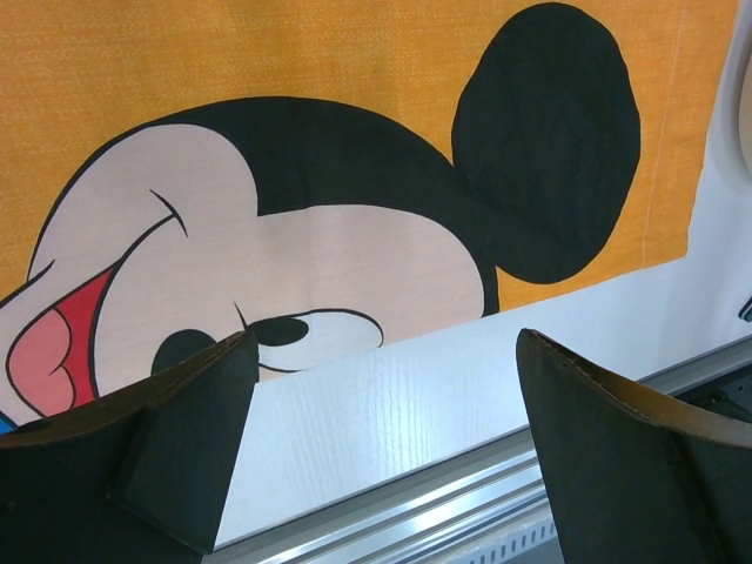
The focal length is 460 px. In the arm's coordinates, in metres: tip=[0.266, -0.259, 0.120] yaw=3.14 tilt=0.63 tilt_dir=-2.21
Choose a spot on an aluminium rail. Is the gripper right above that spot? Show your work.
Aluminium rail: at (470, 505)
Spot straight below the gripper: (308, 254)
Gap right in the image ≈ 0.121 m
Gap up in the image ≈ -0.239 m
Image right, in the arm's axes = (cos(yaw), sin(yaw)) = (cos(3.14), sin(3.14)) = (-1.000, 0.002)
Image up, in the arm's axes = (-sin(yaw), cos(yaw)) = (-0.002, -1.000)
Move = gap right × image right + gap up × image up = 0.121 × (-1.000, 0.002) + (-0.239) × (-0.002, -1.000) = (-0.121, 0.239) m
Target = tip + move = (0.266, -0.259) + (-0.121, 0.239) = (0.145, -0.020) m
Distance to move = √((-0.121)² + 0.239²) = 0.268 m
Lined up (within 0.02 m)? 0.268 ≥ 0.02, so no
